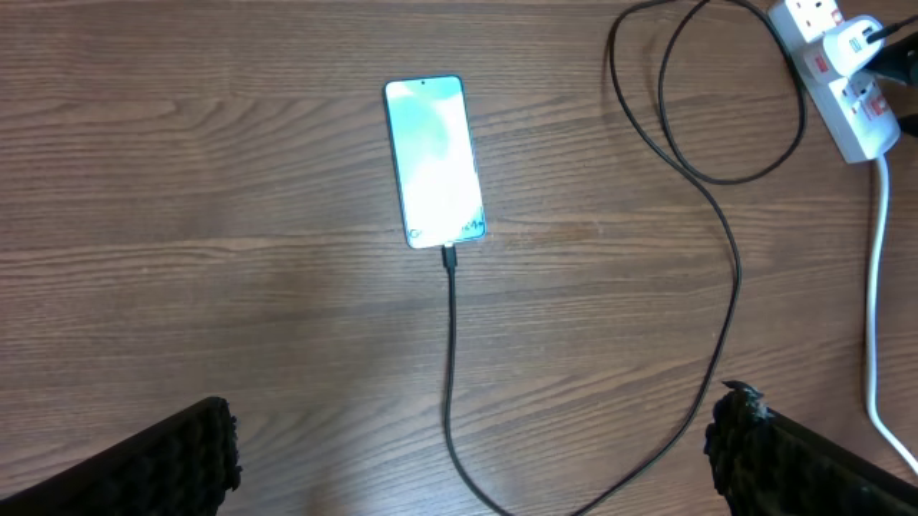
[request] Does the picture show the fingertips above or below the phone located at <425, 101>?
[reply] below
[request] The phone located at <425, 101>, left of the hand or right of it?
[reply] left
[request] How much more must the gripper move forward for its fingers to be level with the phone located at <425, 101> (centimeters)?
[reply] 38.8 centimeters
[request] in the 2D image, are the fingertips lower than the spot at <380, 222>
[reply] yes
